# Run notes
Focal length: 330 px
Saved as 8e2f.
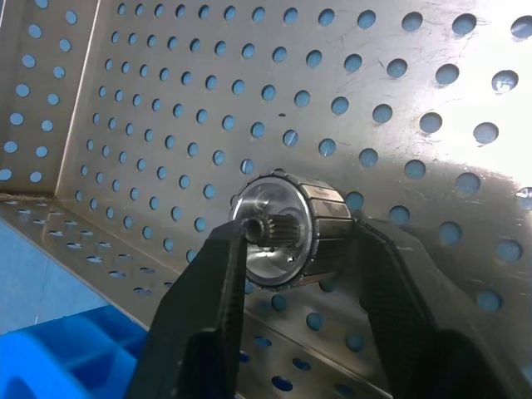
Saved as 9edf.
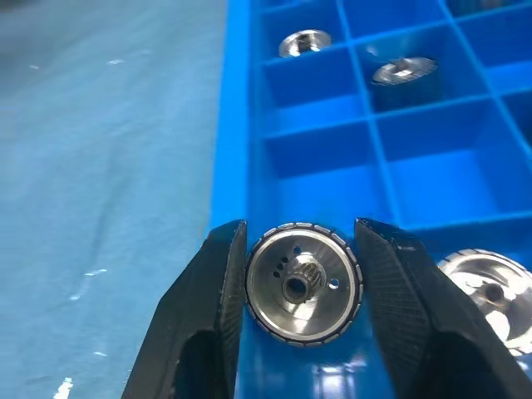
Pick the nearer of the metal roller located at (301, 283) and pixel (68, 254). the metal roller located at (301, 283)
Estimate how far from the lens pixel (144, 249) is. 19.5 centimetres
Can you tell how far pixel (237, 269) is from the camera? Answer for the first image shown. 7.7 centimetres
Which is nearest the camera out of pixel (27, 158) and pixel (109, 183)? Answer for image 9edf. pixel (109, 183)
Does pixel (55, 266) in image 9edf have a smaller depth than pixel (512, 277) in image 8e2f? no
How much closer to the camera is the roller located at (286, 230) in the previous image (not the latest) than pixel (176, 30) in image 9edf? 23.5 centimetres
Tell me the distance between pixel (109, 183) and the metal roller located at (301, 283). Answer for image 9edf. 18.9 centimetres
